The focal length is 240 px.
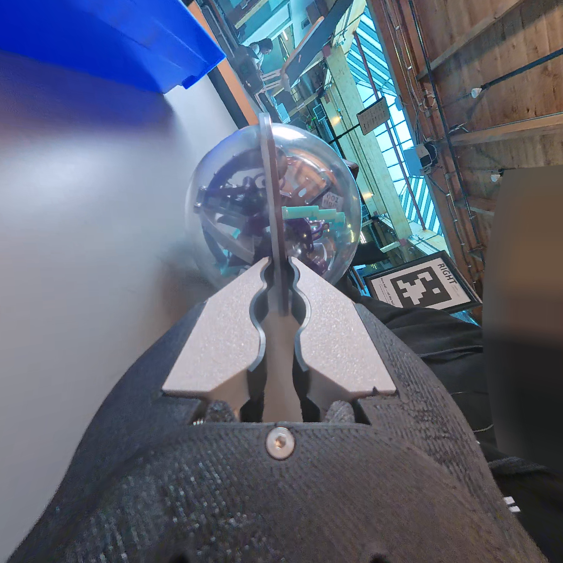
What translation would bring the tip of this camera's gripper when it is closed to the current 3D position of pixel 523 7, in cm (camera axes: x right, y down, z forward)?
(248.2, -279.2, 226.6)

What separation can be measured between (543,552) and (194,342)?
30.7 cm

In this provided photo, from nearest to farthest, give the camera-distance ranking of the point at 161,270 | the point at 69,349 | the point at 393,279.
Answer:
the point at 69,349, the point at 161,270, the point at 393,279

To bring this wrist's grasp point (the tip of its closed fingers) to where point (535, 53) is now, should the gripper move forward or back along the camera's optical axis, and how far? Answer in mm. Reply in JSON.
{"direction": "forward", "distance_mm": 2364}

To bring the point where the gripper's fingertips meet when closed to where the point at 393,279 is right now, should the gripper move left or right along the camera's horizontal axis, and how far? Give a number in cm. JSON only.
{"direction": "right", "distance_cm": 44.0}

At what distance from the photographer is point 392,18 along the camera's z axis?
12.613ft

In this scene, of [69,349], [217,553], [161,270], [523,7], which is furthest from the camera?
[523,7]

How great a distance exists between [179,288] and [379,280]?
35.14 inches

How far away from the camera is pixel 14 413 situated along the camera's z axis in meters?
0.088

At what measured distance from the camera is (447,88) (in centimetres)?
399.9

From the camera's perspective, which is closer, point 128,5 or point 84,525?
point 84,525

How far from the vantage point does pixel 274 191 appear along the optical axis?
128mm

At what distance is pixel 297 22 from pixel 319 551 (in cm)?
715.0

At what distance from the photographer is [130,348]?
0.447ft

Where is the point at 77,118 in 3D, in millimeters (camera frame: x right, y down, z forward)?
(-153, -122, 176)

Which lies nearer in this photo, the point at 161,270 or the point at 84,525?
the point at 84,525

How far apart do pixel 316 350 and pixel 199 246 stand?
11.6 cm

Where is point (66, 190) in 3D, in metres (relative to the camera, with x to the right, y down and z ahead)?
(-0.131, -0.056, 0.144)

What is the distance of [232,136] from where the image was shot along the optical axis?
0.152m

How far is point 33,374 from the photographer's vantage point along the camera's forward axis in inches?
3.80

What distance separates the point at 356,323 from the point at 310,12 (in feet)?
23.608

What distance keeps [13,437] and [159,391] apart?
0.235 feet

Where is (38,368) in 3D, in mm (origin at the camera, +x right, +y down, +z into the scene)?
(-101, 36, 99)

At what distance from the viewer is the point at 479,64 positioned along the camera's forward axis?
320.9cm

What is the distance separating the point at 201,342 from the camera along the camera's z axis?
0.078m

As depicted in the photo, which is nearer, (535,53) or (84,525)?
(84,525)

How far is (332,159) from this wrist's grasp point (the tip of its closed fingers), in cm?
7.7
